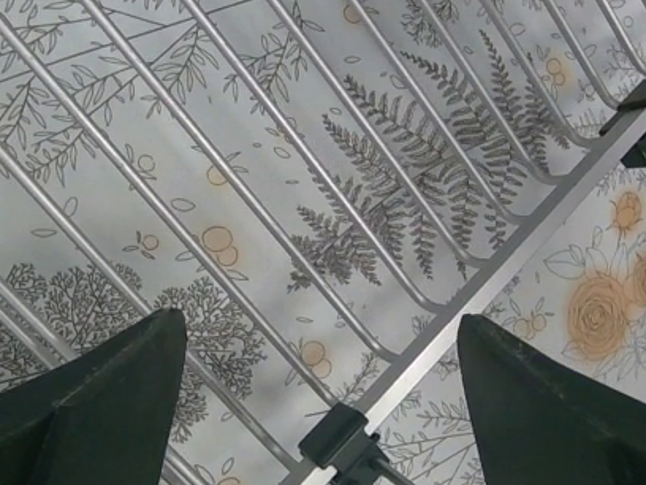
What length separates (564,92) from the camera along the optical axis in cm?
29.8

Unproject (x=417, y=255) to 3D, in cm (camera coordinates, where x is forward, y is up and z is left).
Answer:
(26.7, -0.6, -4.1)

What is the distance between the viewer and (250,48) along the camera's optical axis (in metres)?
0.238

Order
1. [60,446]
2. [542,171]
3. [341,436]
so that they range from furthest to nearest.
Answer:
[542,171] > [341,436] > [60,446]

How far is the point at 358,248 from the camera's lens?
0.257m

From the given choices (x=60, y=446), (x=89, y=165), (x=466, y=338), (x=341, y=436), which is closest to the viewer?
(x=60, y=446)

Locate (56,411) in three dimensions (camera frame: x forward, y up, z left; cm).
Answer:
(8.5, -2.3, 3.7)

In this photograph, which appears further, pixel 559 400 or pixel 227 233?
pixel 227 233

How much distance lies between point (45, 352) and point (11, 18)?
113 millimetres

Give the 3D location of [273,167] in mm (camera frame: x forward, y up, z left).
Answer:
(242, 29, 19)

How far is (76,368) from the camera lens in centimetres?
10.5

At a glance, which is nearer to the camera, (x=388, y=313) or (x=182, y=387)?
(x=182, y=387)

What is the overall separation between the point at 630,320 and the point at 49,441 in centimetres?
30.6

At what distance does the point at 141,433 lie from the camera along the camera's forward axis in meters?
0.118

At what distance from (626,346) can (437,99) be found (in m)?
0.162

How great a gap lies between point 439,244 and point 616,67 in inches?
5.39

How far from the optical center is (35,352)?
0.207 meters

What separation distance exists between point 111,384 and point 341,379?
161mm

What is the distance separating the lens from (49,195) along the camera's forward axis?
0.212 meters

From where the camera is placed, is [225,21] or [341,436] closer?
[341,436]

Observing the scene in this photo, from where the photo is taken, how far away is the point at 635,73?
1.037 ft

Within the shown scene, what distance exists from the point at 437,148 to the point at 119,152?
0.133m

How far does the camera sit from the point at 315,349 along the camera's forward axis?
0.250 metres
